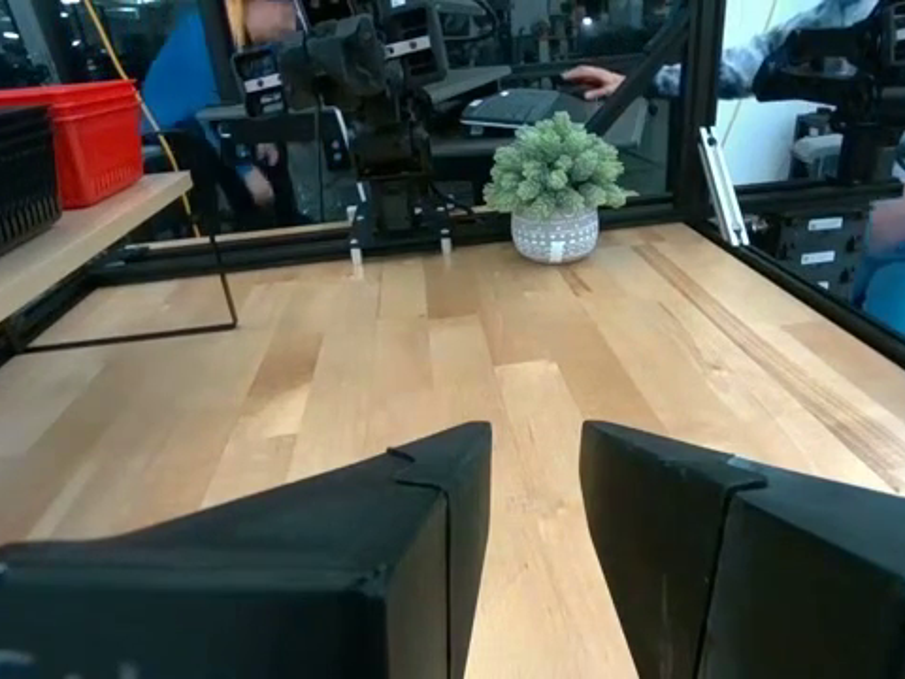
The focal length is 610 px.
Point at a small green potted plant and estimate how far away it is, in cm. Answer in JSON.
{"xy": [559, 168], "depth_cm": 58.1}
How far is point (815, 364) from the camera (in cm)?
43.5
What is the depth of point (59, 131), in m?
0.38
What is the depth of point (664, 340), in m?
0.48
